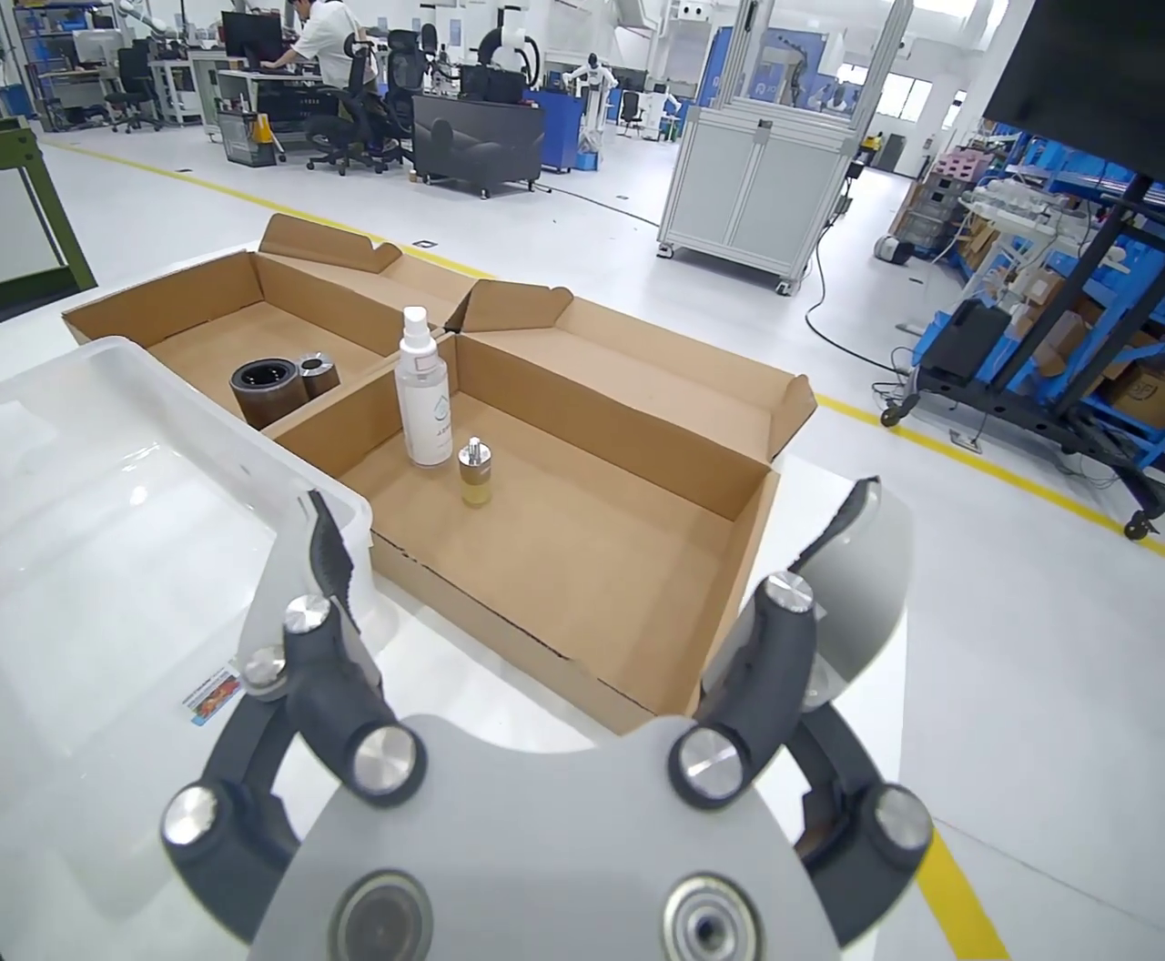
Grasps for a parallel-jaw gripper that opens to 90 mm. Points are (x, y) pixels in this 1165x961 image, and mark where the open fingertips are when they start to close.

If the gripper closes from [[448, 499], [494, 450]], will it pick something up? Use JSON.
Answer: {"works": true}

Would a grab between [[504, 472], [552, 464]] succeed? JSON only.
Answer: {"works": false, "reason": "misses"}

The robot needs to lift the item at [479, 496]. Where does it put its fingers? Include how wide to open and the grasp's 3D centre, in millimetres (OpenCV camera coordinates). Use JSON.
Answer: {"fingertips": [[448, 476], [502, 474]], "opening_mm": 43, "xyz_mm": [-74, 11, 355]}

